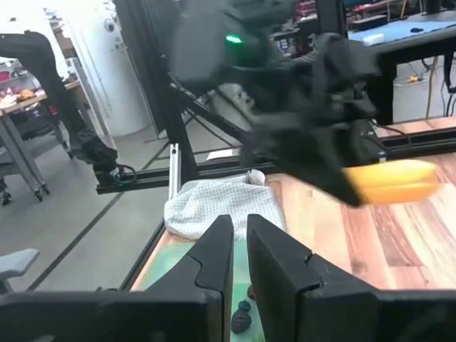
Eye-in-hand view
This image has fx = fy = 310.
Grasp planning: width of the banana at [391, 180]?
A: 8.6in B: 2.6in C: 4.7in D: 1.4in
D
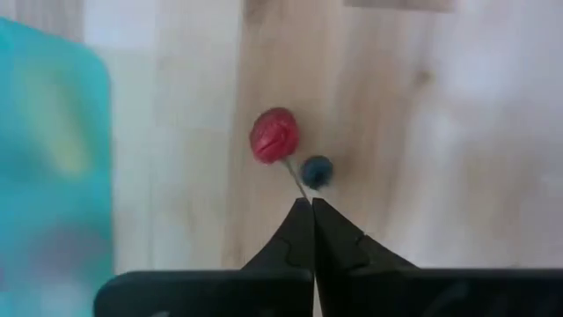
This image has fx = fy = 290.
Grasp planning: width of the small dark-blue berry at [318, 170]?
0.6in
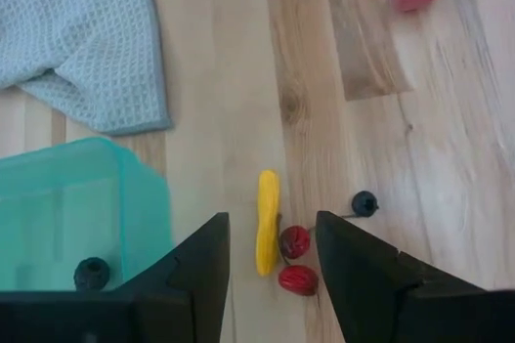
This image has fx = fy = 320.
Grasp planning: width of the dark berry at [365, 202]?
0.6in
